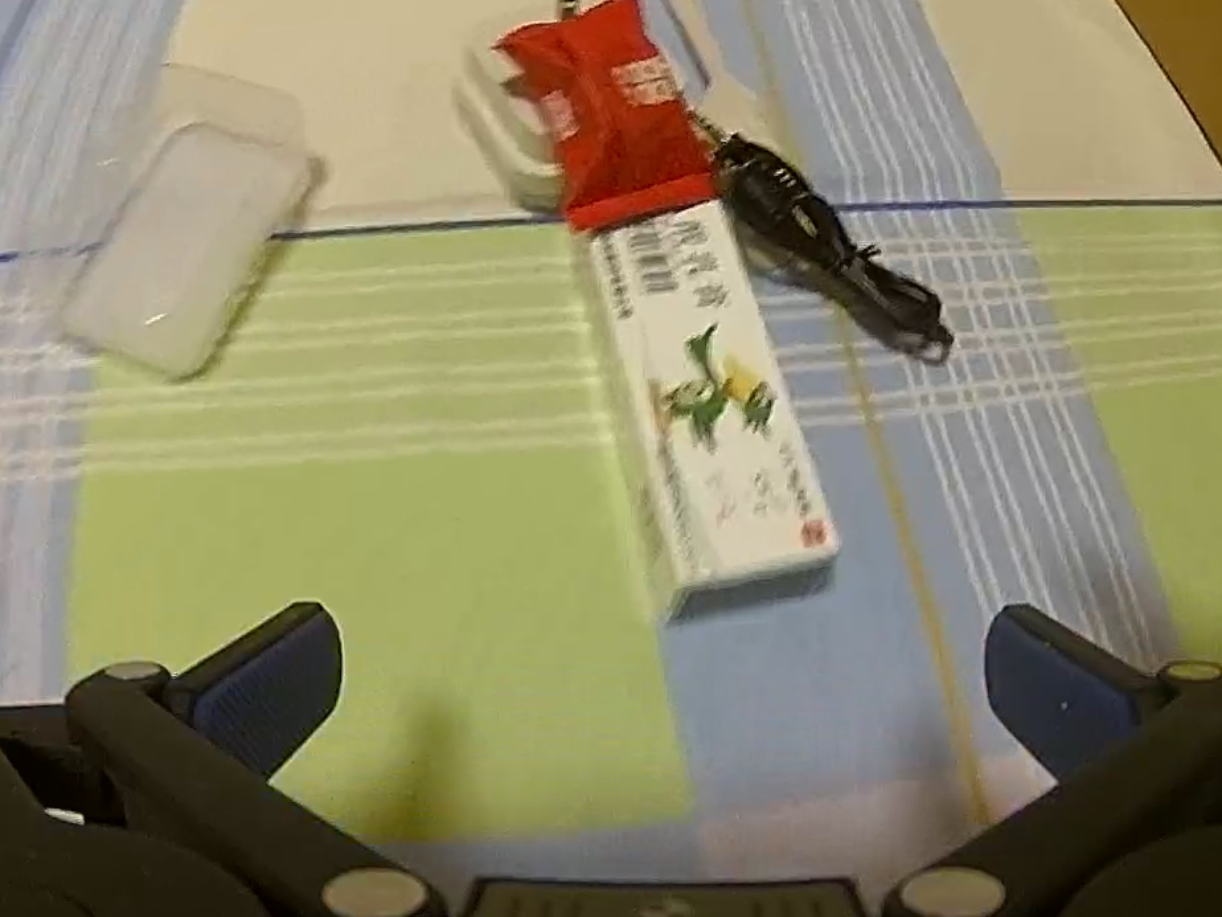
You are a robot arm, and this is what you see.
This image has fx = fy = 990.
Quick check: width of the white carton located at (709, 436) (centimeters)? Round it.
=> 4 cm.
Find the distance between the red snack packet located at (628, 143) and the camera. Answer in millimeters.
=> 259 mm.
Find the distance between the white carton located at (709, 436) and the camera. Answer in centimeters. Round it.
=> 23 cm.
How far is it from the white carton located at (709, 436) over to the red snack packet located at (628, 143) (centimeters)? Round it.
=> 8 cm.
